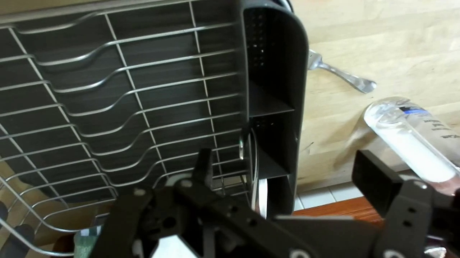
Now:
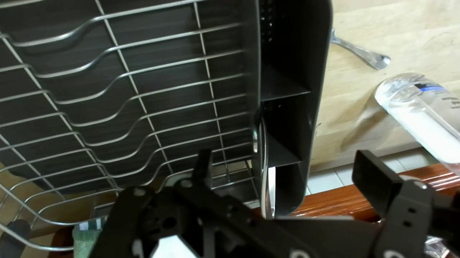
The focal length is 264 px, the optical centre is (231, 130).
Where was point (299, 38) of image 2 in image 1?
[284, 63]
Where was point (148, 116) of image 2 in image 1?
[151, 130]
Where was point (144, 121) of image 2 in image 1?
[147, 134]
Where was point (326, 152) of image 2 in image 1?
[319, 171]
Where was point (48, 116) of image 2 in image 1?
[60, 128]
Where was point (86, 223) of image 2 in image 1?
[87, 229]
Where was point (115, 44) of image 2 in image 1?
[124, 65]
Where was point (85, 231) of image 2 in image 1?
[86, 236]
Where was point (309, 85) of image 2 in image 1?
[293, 103]
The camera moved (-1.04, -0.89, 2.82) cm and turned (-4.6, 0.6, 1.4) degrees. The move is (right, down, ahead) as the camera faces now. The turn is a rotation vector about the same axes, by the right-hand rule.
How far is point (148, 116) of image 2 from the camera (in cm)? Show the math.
In image 1: (151, 130)
Lens distortion: small
Corrected for the turn = (151, 130) rotated by (4.6, -0.6, -1.4) degrees = (147, 111)
Disparity in y = 111 - 116 = -5 px, too small to triangulate
Depth by eye: about 33.0 cm
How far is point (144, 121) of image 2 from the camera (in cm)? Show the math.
In image 1: (147, 134)
Lens distortion: small
Corrected for the turn = (147, 134) rotated by (4.6, -0.6, -1.4) degrees = (144, 115)
Disparity in y = 115 - 121 = -6 px, too small to triangulate
Depth by eye: about 33.2 cm
